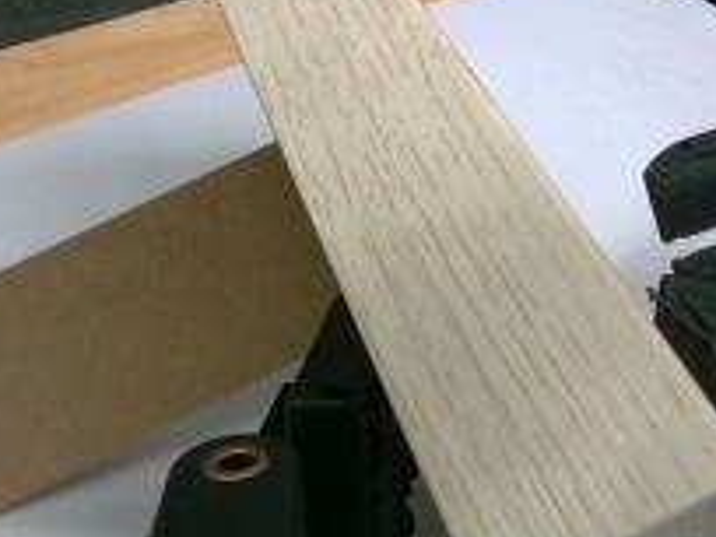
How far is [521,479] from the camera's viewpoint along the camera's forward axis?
62 millimetres

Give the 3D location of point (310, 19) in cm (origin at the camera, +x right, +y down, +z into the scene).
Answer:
(-0.6, -3.3, 10.6)

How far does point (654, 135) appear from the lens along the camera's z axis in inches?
15.27

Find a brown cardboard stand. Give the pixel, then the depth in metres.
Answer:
(50, 352), 0.224 metres

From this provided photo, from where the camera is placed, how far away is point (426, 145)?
8.7cm

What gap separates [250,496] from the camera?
6.8cm

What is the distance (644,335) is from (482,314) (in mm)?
15

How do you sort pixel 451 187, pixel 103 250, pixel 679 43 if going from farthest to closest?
1. pixel 679 43
2. pixel 103 250
3. pixel 451 187

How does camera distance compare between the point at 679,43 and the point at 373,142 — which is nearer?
the point at 373,142

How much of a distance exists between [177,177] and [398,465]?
28.2 cm

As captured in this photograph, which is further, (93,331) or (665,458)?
(93,331)

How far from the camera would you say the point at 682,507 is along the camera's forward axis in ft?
0.190

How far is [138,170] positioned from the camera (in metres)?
0.349

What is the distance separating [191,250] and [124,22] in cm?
29.7

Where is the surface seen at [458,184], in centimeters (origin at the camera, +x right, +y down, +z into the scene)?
(1.1, -0.9, 8.2)

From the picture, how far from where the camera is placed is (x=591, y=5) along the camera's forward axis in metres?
0.480

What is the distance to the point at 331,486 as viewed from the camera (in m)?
0.079
